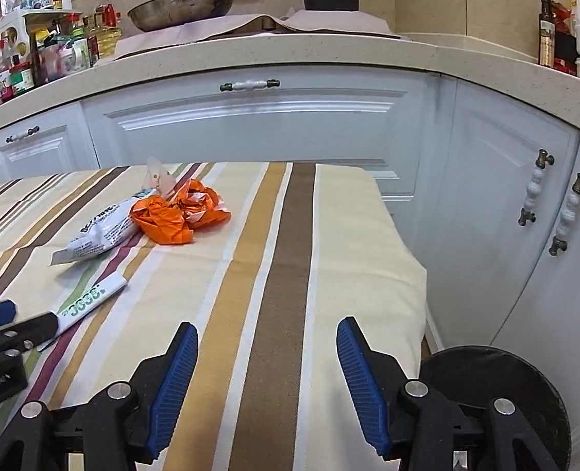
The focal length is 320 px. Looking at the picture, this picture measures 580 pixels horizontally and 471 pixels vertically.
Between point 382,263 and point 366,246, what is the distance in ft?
0.082

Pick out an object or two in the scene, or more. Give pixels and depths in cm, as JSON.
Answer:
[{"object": "snack wrapper", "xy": [103, 229], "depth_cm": 24.8}, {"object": "tube", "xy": [90, 303], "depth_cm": 19.2}, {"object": "round dark bin", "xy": [497, 372], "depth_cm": 33.5}, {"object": "wok", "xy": [183, 10], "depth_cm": 62.0}, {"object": "orange bag", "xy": [180, 213], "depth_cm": 25.8}]

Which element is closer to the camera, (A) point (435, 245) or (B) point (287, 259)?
(B) point (287, 259)

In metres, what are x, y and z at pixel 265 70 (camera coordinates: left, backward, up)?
(0.044, -0.568, 0.330)

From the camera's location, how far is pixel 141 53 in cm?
54.4

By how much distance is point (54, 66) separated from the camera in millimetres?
568

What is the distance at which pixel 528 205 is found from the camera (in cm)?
35.3

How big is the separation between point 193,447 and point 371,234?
0.704ft

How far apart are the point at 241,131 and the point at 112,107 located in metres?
0.301

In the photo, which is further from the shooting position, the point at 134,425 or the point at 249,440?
the point at 249,440

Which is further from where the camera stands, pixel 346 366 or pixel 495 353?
pixel 495 353

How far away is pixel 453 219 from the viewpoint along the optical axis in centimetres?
62.5

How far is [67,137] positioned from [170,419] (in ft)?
2.524

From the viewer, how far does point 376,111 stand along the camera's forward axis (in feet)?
2.079

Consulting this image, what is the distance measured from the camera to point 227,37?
56.8 cm

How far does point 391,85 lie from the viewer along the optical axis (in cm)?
59.8

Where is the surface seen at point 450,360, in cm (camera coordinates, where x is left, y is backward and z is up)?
(-21.3, -35.2, -15.8)

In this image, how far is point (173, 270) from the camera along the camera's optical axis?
0.234m
